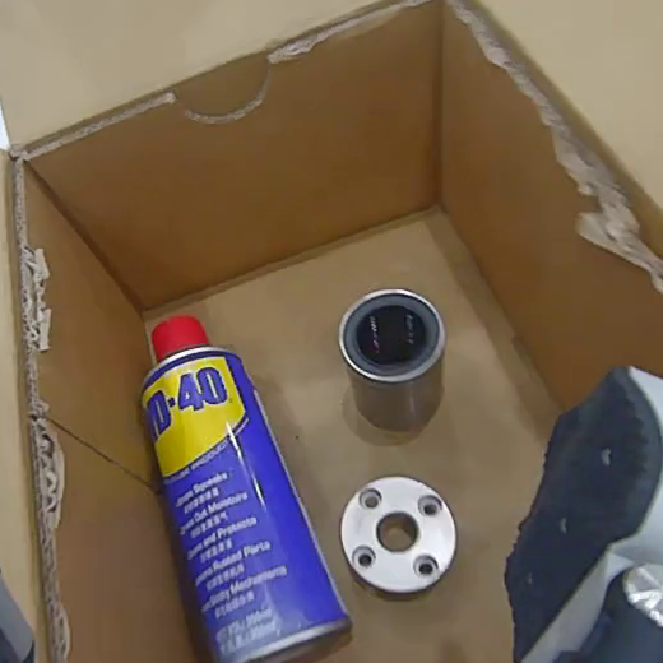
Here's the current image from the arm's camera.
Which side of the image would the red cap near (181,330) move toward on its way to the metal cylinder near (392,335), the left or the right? right
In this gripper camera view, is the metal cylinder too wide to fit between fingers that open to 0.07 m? nope
